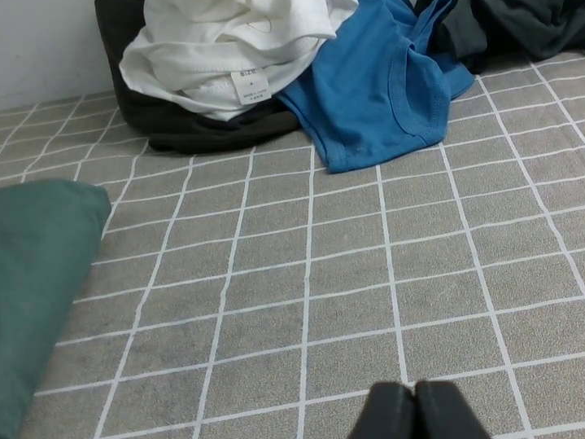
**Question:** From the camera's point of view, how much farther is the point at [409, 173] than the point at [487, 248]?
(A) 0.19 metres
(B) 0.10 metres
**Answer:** (B)

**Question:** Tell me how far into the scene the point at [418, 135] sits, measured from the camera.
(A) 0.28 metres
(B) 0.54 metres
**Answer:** (B)

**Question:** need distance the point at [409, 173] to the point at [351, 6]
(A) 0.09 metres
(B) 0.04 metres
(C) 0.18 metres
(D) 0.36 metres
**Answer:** (C)

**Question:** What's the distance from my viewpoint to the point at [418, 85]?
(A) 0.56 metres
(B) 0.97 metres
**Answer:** (A)

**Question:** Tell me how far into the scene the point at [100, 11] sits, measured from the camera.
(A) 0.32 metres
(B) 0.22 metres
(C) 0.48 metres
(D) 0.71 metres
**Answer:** (D)

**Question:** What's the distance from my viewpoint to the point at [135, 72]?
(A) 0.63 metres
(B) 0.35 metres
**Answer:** (A)

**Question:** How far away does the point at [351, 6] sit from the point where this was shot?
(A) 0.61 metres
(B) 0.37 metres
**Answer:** (A)

